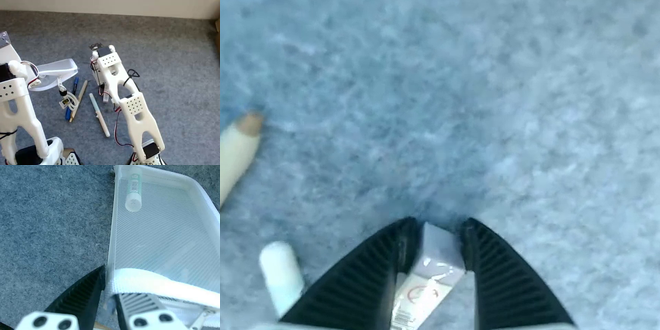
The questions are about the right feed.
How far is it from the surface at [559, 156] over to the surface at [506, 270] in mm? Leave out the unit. 38
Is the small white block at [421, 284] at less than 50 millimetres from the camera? Nope
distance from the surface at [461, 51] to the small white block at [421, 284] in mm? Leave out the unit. 74
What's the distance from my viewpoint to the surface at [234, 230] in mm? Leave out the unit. 126
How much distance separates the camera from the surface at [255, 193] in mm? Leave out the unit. 117
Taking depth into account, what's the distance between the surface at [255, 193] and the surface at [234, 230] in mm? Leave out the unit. 21
